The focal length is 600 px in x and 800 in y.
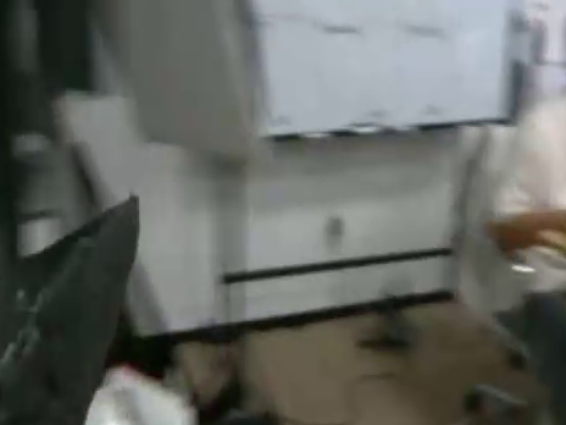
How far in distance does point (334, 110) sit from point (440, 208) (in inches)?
35.42

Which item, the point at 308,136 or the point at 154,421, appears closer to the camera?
the point at 154,421

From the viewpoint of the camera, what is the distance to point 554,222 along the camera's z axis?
5.949 feet

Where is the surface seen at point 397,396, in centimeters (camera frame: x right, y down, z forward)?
(53.3, 63.8, 271.8)

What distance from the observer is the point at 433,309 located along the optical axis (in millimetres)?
3506

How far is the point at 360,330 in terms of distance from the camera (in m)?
3.29

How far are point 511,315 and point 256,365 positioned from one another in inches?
52.30

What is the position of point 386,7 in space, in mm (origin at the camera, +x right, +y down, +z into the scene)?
(517, -763, 2956)

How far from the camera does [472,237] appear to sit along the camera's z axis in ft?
7.16

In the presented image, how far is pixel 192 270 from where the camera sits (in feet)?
9.89

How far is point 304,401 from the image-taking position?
2690 mm

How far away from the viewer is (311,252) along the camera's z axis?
10.660 ft

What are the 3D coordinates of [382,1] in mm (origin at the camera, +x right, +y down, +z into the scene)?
(497, -782, 2942)

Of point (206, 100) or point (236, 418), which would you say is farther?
point (236, 418)

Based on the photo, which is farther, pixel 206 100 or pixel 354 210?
pixel 354 210

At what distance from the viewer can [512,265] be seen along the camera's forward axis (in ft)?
6.52

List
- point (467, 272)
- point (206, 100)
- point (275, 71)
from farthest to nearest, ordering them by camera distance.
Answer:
point (275, 71) > point (467, 272) > point (206, 100)

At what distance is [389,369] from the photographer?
2.94m

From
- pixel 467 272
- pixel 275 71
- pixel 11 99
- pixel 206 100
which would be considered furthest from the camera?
pixel 275 71

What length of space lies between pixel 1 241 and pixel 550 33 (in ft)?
10.56

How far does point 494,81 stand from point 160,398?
2272 mm

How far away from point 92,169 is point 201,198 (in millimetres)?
523

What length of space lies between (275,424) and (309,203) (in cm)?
114.3
